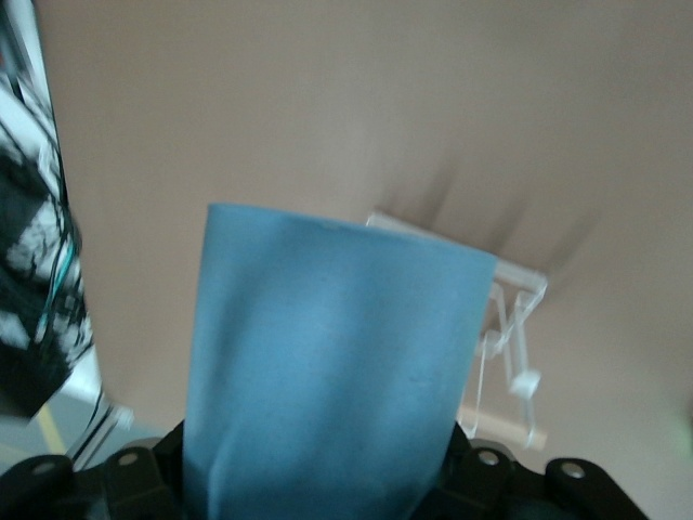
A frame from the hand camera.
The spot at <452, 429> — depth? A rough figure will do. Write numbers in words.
Twelve centimetres
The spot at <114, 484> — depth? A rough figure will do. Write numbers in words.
Ten centimetres
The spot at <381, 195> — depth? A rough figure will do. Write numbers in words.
Forty-eight centimetres
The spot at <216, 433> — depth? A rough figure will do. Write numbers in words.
Ten centimetres
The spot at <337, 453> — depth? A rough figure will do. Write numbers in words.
Nine centimetres
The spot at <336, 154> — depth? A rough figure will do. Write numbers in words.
Forty-six centimetres
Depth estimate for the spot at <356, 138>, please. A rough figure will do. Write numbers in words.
Forty-four centimetres
